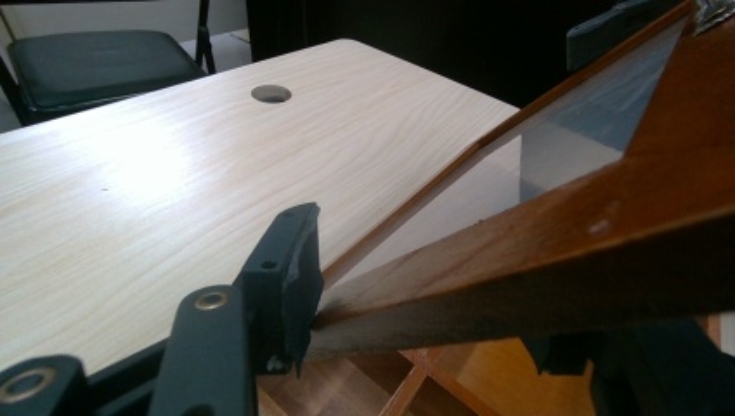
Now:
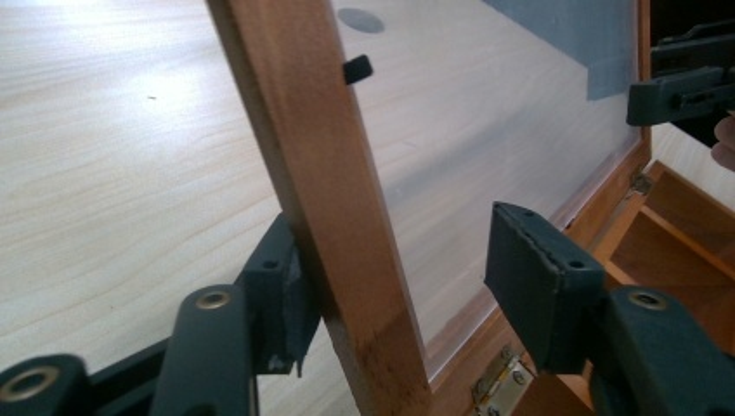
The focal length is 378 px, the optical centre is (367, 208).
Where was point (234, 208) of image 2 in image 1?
[167, 254]
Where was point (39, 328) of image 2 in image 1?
[35, 351]
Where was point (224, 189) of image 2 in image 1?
[159, 243]
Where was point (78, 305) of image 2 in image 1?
[60, 334]
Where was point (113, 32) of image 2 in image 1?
[74, 147]
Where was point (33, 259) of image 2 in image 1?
[28, 311]
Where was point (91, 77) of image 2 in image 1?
[59, 184]
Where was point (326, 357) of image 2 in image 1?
hidden
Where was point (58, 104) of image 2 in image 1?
[37, 208]
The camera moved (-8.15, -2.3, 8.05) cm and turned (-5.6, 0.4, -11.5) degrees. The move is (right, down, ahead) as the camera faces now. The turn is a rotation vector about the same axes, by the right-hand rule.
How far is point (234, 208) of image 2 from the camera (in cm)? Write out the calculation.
Match in image 1: (167, 254)
Lens distortion: small
With the camera's turn undone = (167, 254) rotated by (5.6, -0.4, 11.5) degrees = (163, 176)
Disparity in x = 163 − 234 = -71 px
Pixels from centre = 163 − 367 = -204 px
Depth = (focal length × move right − pixels from centre × move ahead) ÷ disparity = (378 × (-8.15) − (-204) × 8.05) ÷ (-71) = (-3080.7 − (-1642.2)) ÷ (-71) = -1438.5 ÷ (-71) = 20.3 cm
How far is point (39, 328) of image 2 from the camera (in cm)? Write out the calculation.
Match in image 1: (35, 351)
Lens distortion: small
With the camera's turn undone = (35, 351) rotated by (5.6, -0.4, 11.5) degrees = (20, 244)
Disparity in y = 244 − 328 = -84 px
Pixels from centre = 244 − 208 = 36 px
Depth = (focal length × move down − pixels from centre × move ahead) ÷ disparity = (378 × (-2.3) − 36 × 8.05) ÷ (-84) = (-869.4 − 289.8) ÷ (-84) = -1159.2 ÷ (-84) = 13.8 cm
